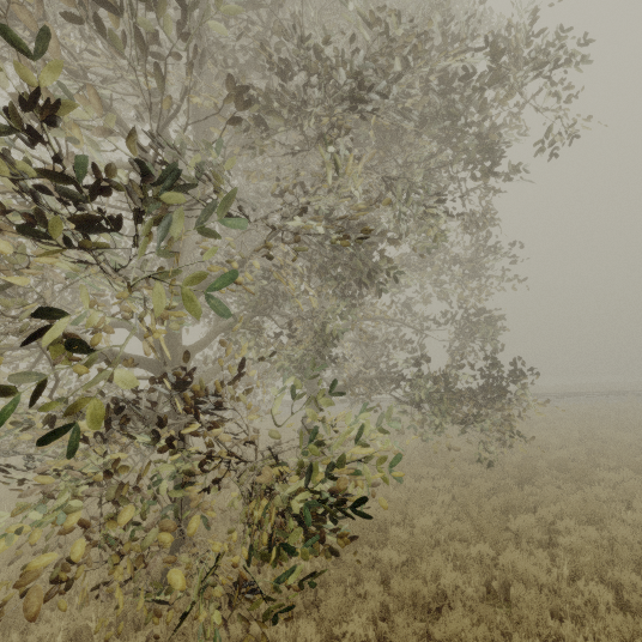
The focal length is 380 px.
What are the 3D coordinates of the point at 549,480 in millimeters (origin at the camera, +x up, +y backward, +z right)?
(-4581, -10947, 6604)

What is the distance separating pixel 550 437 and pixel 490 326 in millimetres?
7706

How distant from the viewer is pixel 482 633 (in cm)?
477

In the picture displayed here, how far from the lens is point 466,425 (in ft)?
32.1

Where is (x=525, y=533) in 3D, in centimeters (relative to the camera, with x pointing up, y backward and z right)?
(-459, -834, 445)

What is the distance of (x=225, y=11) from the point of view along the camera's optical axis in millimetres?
3331

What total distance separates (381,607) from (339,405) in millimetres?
20381

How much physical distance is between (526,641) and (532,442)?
1069 cm

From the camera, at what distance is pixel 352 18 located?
442 centimetres

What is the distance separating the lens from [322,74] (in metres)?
4.30

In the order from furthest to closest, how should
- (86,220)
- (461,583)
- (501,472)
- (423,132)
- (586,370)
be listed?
(586,370) > (501,472) > (423,132) > (461,583) > (86,220)

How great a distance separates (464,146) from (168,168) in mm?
6759

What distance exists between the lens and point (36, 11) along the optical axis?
2669 millimetres

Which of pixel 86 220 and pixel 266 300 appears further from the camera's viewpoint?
pixel 266 300

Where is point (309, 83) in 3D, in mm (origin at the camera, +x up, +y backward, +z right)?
(2860, -4453, -128)

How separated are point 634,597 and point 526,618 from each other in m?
1.52

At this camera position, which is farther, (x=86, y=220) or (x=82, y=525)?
(x=82, y=525)

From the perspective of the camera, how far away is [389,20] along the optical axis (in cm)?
768

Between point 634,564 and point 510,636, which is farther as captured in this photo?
point 634,564

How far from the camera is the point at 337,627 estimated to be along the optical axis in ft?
17.2

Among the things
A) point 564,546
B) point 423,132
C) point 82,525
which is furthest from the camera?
point 564,546

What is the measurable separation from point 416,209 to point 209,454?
4087mm

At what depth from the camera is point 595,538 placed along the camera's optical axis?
7.37 m
